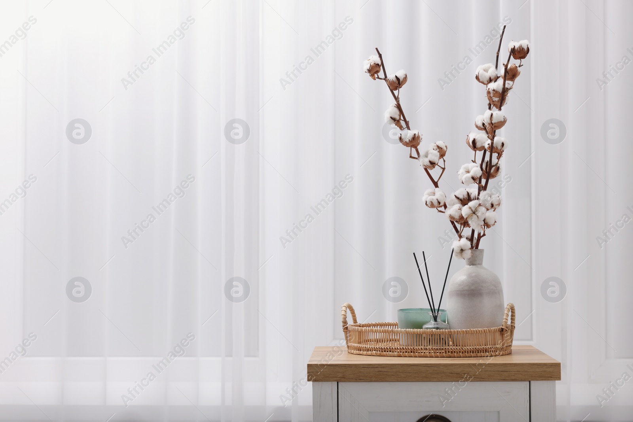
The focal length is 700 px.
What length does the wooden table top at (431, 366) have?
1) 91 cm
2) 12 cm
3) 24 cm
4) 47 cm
4
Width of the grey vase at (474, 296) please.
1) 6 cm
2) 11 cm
2
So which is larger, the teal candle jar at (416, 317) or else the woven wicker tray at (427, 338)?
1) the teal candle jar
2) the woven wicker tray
2
